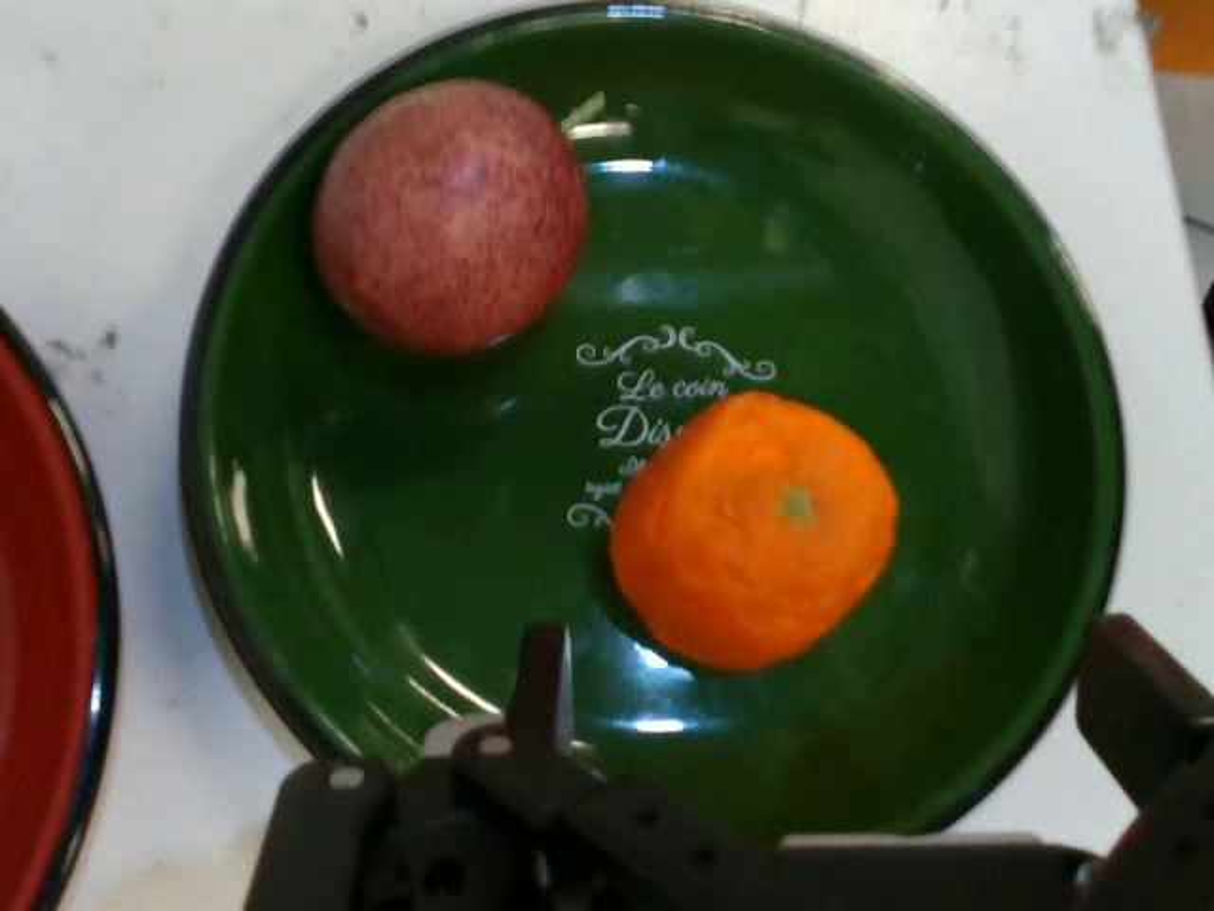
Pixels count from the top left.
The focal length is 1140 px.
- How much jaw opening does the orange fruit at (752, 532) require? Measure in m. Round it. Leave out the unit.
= 0.07
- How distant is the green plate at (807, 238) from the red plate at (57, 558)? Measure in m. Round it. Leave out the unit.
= 0.21
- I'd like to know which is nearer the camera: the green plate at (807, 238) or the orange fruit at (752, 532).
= orange fruit
